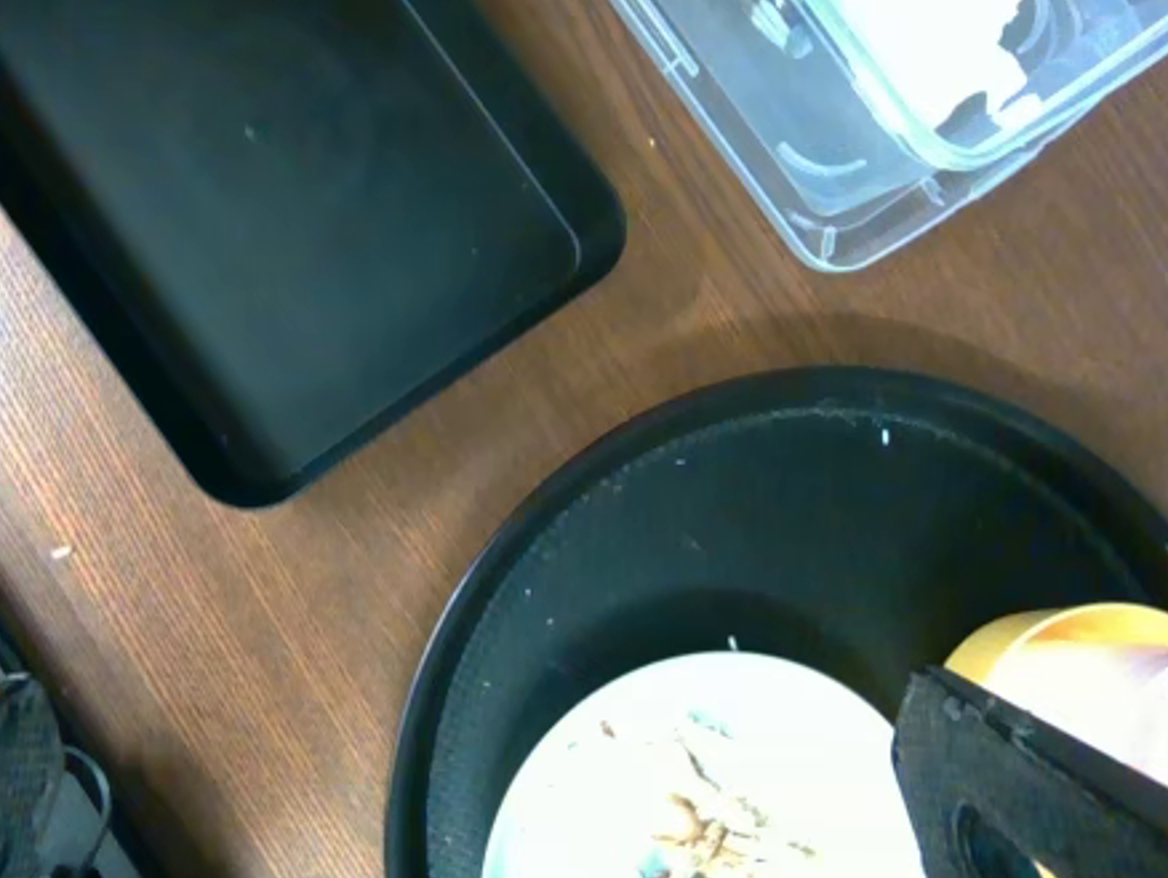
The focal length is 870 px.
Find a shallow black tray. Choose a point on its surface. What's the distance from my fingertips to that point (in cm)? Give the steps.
Where the fingertips would meet: pixel (476, 720), depth ≈ 9.5 cm
Shallow black tray: pixel (830, 513), depth ≈ 36.5 cm
Ahead = object depth - fingertip depth = 36.5 - 9.5 = 27.0 cm
Right of the fingertips ≈ 14.7 cm
Down from the fingertips ≈ 0.8 cm
Straight-line distance = sqrt(ahead^2 + right^2 + down^2) = sqrt(27.0^2 + 14.7^2 + 0.8^2) = 30.8 cm
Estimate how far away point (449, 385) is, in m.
0.35
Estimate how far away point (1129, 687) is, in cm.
28.4
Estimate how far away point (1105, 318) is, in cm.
38.4
